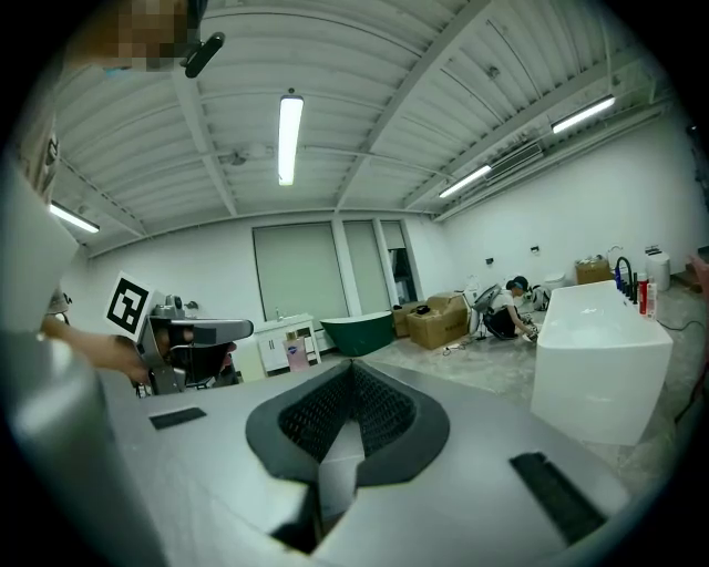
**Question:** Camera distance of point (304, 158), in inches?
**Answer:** Around 76.7 in.

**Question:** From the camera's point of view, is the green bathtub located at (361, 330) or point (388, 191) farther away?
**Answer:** It's point (388, 191).

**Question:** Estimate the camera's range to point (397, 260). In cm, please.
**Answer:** Approximately 403.6 cm.

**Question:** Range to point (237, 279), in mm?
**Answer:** 2551 mm, roughly.

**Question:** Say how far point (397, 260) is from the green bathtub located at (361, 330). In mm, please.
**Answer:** Around 2191 mm, point to point.

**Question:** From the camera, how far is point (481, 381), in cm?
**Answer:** Its depth is about 117.4 cm.

